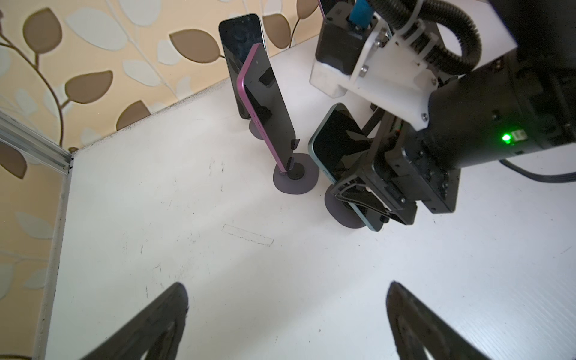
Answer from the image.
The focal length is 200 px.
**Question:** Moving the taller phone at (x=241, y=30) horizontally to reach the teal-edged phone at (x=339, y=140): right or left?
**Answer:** Right

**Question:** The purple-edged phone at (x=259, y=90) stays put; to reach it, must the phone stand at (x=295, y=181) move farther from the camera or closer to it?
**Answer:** Closer

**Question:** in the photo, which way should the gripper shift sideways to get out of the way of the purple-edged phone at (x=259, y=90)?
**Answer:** Right

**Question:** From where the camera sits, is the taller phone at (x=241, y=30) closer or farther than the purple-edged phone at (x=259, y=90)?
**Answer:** Farther

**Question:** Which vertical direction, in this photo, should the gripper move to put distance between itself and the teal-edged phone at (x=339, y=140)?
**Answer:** Down

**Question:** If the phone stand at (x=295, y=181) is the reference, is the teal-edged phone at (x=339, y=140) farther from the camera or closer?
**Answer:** Closer

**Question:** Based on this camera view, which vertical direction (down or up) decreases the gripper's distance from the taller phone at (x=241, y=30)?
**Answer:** Up

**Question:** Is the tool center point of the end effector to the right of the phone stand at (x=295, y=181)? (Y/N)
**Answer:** N

